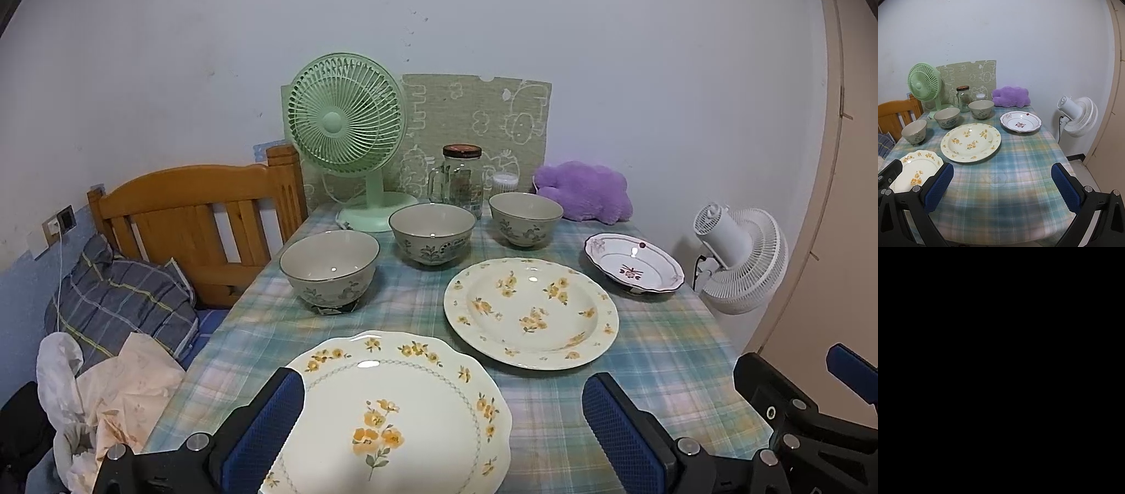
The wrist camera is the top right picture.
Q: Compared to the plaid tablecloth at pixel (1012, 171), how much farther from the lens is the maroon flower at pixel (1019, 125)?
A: 19.9 centimeters
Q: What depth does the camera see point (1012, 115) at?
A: 55.0 centimeters
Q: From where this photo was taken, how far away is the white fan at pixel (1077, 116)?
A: 61.8 centimeters
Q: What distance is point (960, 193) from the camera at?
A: 23.7 centimeters
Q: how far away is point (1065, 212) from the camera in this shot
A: 17.9 centimeters
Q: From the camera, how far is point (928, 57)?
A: 56.0 centimeters
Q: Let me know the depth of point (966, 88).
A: 58.1 centimeters
